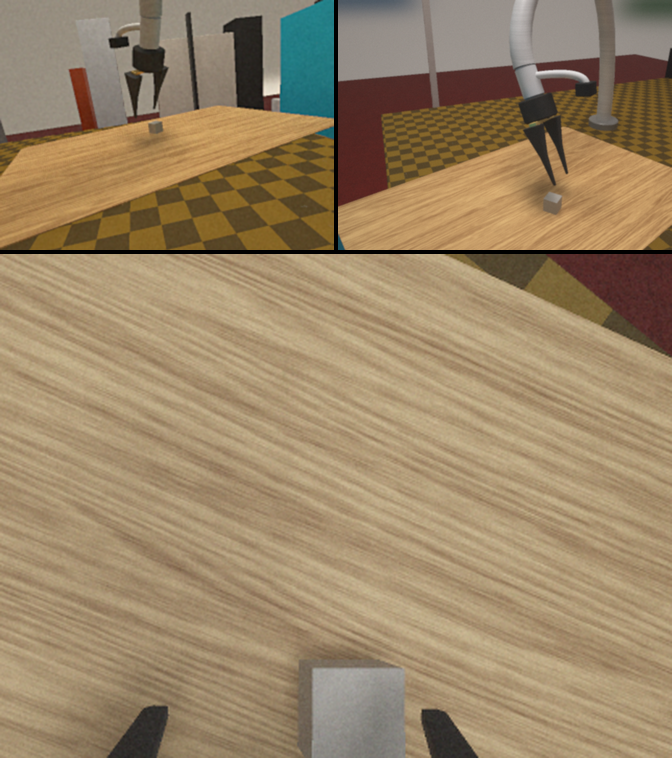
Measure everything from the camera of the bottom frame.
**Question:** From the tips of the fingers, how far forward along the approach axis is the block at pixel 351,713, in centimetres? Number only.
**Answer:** 2.6

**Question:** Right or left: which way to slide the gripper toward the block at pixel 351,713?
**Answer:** right

